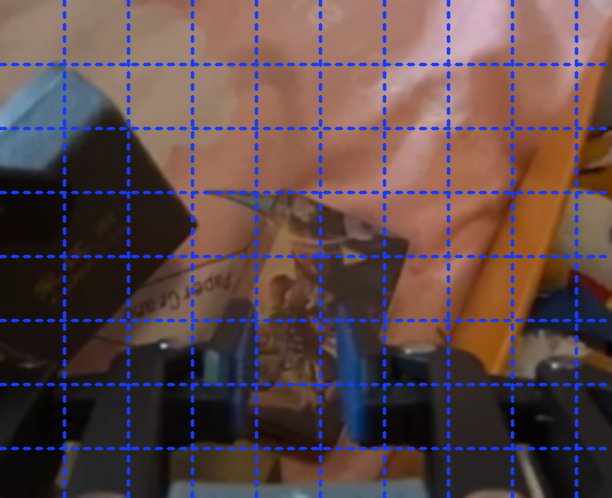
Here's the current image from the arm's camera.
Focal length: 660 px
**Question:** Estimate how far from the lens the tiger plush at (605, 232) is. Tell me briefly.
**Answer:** The camera sees the tiger plush at (605, 232) at a depth of 23.0 cm.

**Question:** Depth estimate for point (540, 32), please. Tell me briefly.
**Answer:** Point (540, 32) is at a depth of 31.1 cm.

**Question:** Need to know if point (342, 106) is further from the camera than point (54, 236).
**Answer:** Yes.

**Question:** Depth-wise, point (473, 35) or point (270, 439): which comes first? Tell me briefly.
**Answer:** Of point (270, 439) and point (473, 35), the one nearer the lens is point (270, 439).

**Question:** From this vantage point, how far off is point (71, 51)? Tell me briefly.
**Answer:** Point (71, 51) lies at roughly 26.7 cm from the camera.

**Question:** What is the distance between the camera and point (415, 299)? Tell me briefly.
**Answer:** From where the picture was taken, point (415, 299) is about 27.1 cm away.

